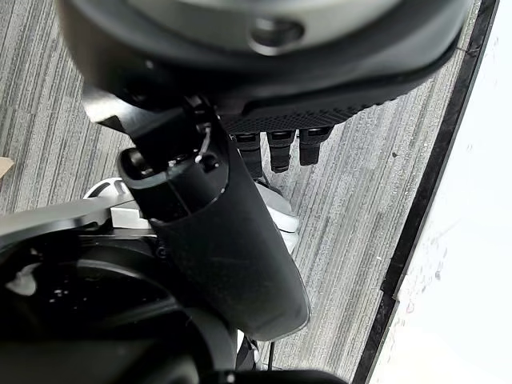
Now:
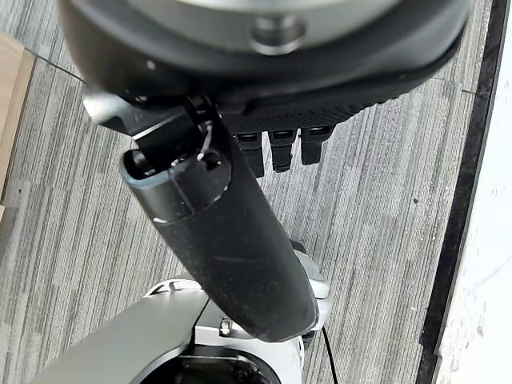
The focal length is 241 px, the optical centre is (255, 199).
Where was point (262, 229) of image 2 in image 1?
on the gripper
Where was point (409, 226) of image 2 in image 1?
[385, 179]
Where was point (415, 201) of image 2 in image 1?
[394, 155]
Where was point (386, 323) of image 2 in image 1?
[351, 270]
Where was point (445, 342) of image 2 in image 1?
[403, 288]
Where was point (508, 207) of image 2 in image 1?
[480, 160]
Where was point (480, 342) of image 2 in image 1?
[436, 285]
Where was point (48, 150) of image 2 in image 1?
[9, 67]
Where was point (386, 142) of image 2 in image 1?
hidden
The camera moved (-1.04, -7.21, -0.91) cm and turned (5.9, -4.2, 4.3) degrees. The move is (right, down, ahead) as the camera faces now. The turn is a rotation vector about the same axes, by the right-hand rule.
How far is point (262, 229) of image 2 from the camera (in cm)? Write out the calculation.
Same point in image 1: it moves with the camera, so can't triangulate
Depth by eye: about 7.3 cm
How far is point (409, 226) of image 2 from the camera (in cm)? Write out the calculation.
Same point in image 1: (385, 179)
Lens distortion: small
Without the rotation = (385, 179) rotated by (-5.9, 4.2, -4.3) degrees = (407, 193)
Parallax in y = 193 - 226 = -33 px
Pixels from centre = 193 - 199 = -6 px
Depth = (focal length * move down - pixels from centre * move ahead) / parallax = (241 * (-7.21) - (-6) * (-0.91)) / (-33) = (-1737.61 - 5.46) / (-33) = -1743.07 / (-33) = 52.8 cm
